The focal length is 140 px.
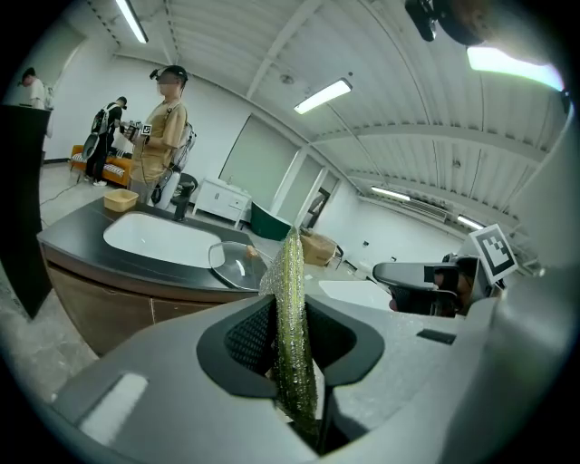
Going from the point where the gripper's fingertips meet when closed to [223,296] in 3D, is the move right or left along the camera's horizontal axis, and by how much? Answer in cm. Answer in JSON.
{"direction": "left", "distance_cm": 18.3}

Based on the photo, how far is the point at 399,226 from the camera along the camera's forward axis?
388.8 centimetres

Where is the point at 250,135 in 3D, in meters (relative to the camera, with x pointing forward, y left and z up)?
(2.890, 0.921, 2.294)

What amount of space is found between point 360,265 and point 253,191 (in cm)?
400.8

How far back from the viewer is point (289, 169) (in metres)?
3.685

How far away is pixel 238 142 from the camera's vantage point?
284.2 centimetres

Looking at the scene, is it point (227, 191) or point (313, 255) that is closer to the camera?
point (227, 191)

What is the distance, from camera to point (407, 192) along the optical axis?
319.3cm

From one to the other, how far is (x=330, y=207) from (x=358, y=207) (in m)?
1.526

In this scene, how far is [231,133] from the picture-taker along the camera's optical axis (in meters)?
2.659

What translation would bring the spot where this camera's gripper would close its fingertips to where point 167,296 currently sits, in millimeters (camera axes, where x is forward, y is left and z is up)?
(128, 291, -104)

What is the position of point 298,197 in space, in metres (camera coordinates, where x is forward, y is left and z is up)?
(4.157, -0.314, 1.004)

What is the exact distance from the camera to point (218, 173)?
9.482 feet

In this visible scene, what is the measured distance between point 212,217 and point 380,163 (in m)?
4.186

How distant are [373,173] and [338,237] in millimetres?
2874

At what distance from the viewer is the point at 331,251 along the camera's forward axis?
3.283 meters

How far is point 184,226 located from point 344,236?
19.053ft

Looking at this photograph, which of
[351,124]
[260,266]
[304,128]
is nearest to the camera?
[260,266]

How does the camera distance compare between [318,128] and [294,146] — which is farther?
[294,146]

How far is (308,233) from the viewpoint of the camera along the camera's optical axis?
3782 millimetres

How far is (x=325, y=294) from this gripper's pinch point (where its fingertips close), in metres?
1.057

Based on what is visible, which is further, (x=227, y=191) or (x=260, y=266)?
(x=227, y=191)

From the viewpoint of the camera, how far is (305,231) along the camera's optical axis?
385.5 cm

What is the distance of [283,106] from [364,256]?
5219mm

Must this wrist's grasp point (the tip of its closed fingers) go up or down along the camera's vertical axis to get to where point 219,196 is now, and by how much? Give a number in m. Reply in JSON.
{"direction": "up", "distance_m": 0.733}

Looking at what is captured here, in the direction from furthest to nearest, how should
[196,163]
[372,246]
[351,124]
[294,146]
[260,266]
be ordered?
1. [372,246]
2. [294,146]
3. [196,163]
4. [351,124]
5. [260,266]

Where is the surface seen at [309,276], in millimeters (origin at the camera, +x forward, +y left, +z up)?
(2503, -399, -902)
